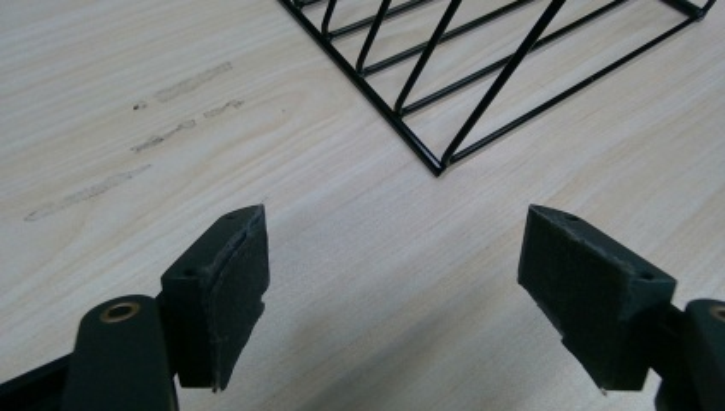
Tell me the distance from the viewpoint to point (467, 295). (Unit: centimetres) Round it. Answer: 13 centimetres
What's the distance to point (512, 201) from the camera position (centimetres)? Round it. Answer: 15 centimetres
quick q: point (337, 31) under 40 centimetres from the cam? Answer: Yes
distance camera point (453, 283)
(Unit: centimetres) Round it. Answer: 13 centimetres
